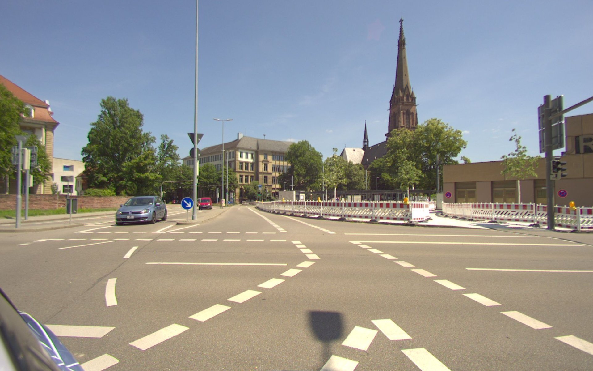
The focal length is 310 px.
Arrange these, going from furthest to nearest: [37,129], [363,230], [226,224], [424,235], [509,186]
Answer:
[37,129]
[509,186]
[226,224]
[363,230]
[424,235]

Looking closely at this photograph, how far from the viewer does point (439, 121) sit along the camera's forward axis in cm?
7344

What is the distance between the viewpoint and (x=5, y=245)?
28.4ft

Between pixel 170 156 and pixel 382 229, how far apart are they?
6291 centimetres

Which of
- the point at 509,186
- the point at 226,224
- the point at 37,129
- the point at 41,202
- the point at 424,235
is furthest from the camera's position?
the point at 37,129

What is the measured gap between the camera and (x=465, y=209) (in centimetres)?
2146

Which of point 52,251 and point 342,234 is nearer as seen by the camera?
point 52,251

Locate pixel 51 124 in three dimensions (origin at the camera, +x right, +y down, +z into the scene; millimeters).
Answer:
(-43818, -10647, 56218)

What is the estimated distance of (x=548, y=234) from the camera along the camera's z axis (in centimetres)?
1156

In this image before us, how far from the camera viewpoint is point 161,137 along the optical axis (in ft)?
219

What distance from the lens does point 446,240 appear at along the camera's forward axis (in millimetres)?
9624

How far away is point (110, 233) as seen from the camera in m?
11.3

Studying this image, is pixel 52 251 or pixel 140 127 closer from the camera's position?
pixel 52 251

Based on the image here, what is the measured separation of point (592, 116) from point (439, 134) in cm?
5636

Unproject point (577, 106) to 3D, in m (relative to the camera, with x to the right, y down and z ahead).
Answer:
(12.13, -3.20, 13.09)

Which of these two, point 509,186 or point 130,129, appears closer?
point 509,186

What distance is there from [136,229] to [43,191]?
54642mm

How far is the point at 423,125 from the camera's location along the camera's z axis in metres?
74.4

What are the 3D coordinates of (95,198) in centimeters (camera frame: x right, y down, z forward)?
(-3264, 225, 5127)

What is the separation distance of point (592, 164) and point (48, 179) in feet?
210

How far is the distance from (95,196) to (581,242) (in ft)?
194

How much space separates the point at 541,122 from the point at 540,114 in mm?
380

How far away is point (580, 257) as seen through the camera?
6946 millimetres
